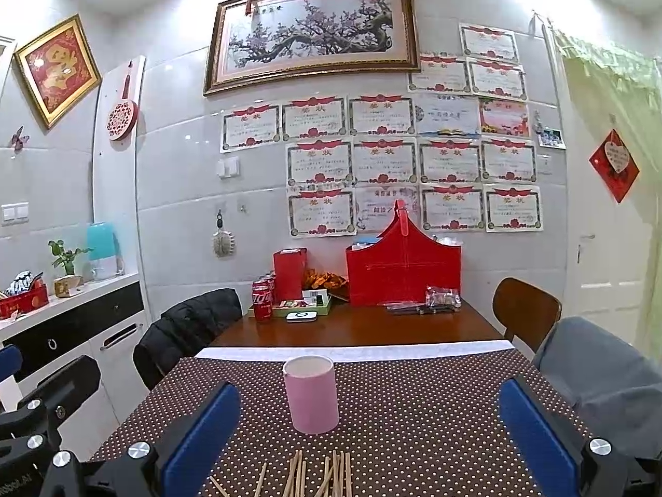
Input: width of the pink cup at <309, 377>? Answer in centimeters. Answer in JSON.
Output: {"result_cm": 7.5}
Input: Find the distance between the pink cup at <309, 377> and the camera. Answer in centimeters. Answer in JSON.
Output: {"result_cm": 44.4}
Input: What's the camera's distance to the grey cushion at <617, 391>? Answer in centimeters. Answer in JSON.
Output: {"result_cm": 44.5}
